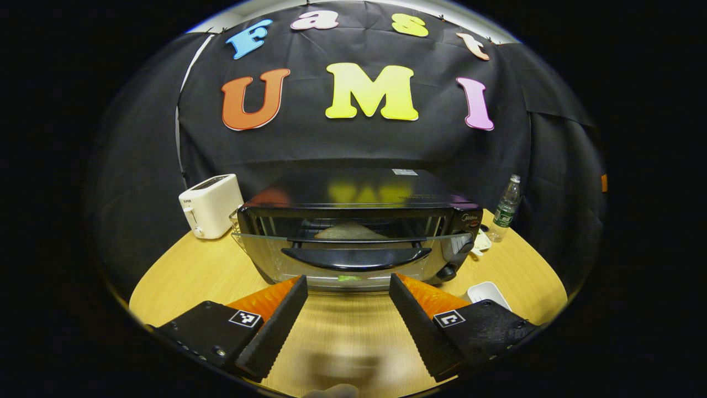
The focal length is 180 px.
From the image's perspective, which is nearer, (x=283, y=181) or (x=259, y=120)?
(x=283, y=181)

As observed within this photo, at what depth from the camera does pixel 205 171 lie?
0.54 metres

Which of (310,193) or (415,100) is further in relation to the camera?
(415,100)

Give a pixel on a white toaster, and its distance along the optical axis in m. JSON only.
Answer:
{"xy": [211, 204], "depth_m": 0.342}

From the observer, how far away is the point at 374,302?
0.814 ft

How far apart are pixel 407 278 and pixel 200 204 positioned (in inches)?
17.97

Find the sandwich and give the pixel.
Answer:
(348, 231)

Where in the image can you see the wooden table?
[182,276]

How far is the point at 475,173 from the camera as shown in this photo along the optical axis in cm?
58.8

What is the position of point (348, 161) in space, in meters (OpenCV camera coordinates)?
(-0.008, -0.156, 0.558)

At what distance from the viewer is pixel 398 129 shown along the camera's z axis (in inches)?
20.68

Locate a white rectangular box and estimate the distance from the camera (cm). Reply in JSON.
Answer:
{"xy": [486, 292], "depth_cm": 20.4}

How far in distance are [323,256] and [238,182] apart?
0.59 meters

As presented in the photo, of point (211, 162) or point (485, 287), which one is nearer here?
point (485, 287)

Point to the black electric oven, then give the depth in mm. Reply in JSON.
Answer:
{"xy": [359, 190], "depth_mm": 229}

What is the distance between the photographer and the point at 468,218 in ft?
0.60

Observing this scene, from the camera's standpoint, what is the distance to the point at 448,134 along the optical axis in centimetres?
52.4

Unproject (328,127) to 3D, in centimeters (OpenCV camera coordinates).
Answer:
(-7.4, -28.2, 52.0)

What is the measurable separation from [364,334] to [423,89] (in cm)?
78.5

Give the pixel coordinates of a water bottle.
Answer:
(506, 209)

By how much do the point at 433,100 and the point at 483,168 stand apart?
0.38 meters

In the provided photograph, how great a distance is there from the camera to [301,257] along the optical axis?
153 millimetres

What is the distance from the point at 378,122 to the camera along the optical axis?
51.8cm
